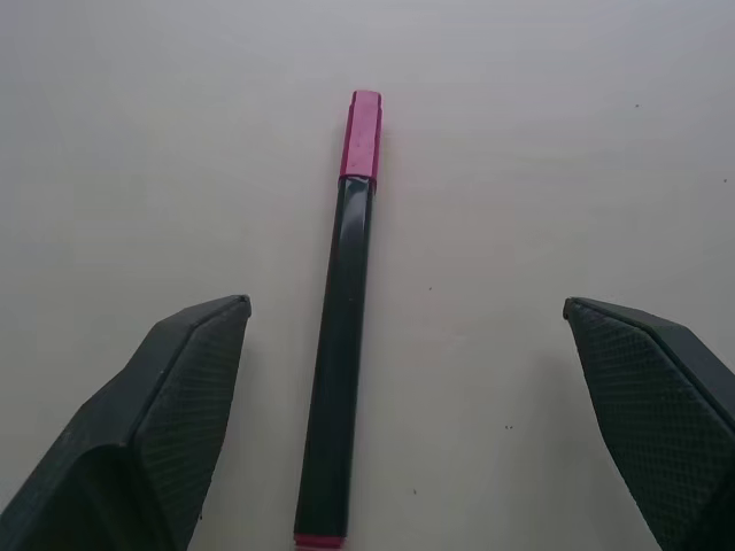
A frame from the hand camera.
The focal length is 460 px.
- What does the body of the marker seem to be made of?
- The marker's body seems to be made of plastic.
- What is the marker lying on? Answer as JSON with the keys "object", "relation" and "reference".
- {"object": "marker", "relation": "on", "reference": "pale flat surface"}
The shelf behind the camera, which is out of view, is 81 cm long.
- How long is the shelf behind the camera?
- The shelf behind the camera is 81 cm long.
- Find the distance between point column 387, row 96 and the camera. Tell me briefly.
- The depth of point column 387, row 96 is 14.4 centimeters.
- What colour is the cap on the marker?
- The cap on the marker is pink.
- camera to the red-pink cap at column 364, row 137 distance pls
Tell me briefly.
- The distance between the lens and the red-pink cap at column 364, row 137 is 12.5 centimeters.
